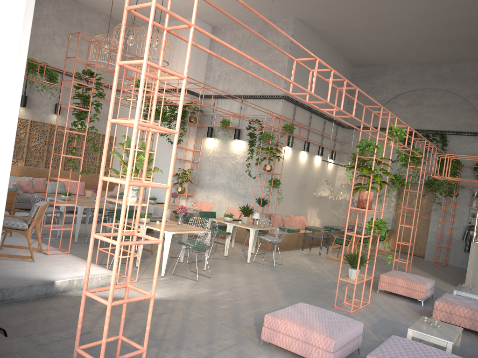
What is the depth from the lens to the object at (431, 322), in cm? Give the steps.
Edge pixels: (423, 318), (440, 325)
Physical size across the line of sight ≈ 23.2 cm
Size in the image = √((440 - 423)² + (325 - 318)²) = 18 px
Focal length ≈ 410 px
Distance = focal length · physical size / size in the image = 410 · 23.2 / 18 = 528.4 cm
